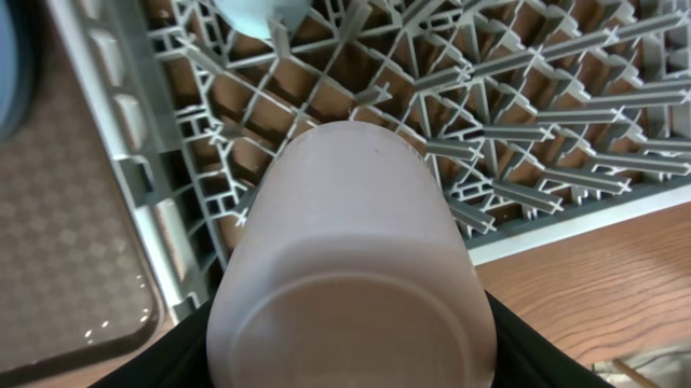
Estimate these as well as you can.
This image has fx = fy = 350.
Can you tell if the spot at (400, 347) is closer to the camera than the spot at (435, 18)? Write 1 for yes and 0 for no.
1

the spot at (195, 190) further from lens than the spot at (680, 260)
Write 1 for yes and 0 for no.
0

What's the camera depth reading for the spot at (674, 40)?
31.2 centimetres

Report the depth value at the spot at (154, 198).
21.9 centimetres

Estimate the distance between the camera and the spot at (130, 140).
20.7 centimetres

Estimate how far the spot at (435, 18) lies from the spot at (195, 190) in the physical scene.
24.2 centimetres

